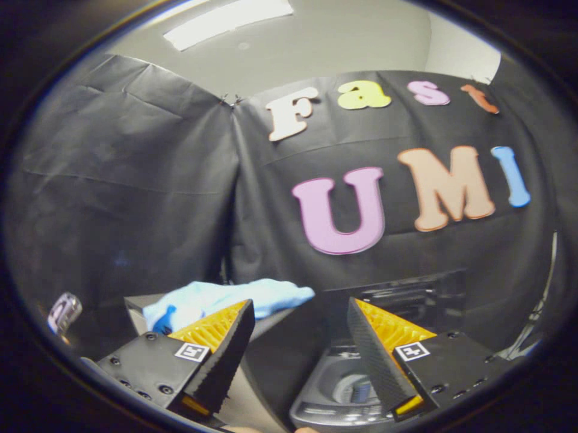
### Range to point column 186, row 117? I need it in cm. Just the number.
62.8

### Tell me how far into the scene point column 356, row 239 sits, measured from the camera. I need it in cm. Just the number.
58.7

### What distance separates point column 441, row 108 from the camera? I need it in cm. Just the number.
49.8

### Report the point-to-point distance between point column 186, row 117 and point column 348, row 352. I need it in cm. Just the number.
106.1

